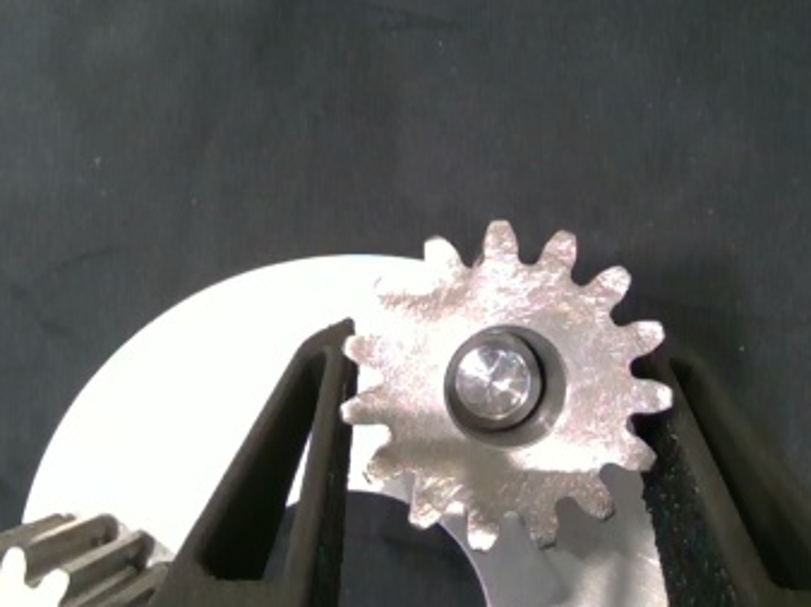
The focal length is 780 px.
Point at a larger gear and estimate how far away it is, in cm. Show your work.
Location: (490, 351)
Endpoints: (412, 483), (624, 271)
Size in pixels = √((624 − 412)² + (483 − 271)²) = 300 px
Real size ≈ 3.8 cm
Distance = focal length × real size / size in pixels = 780 × 3.8 / 300 = 9.9 cm
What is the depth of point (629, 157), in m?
0.15
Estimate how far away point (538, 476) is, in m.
0.10
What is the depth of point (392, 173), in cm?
15.3
